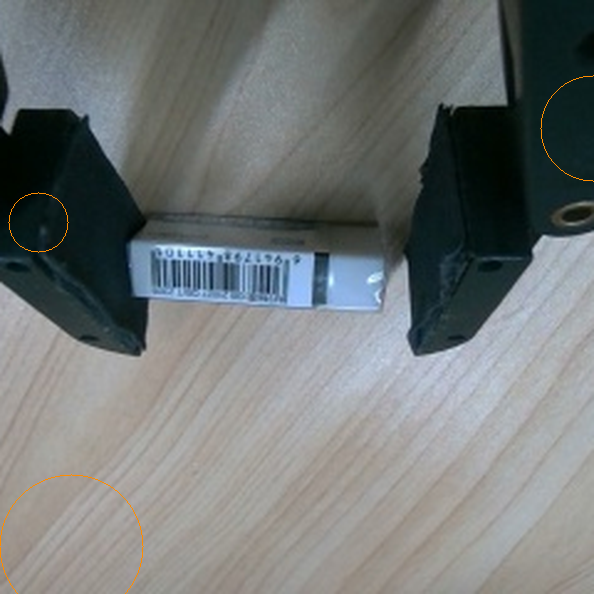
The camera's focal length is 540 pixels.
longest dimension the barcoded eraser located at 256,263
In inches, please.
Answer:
1.7
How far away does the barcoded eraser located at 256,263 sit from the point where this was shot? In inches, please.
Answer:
3.4
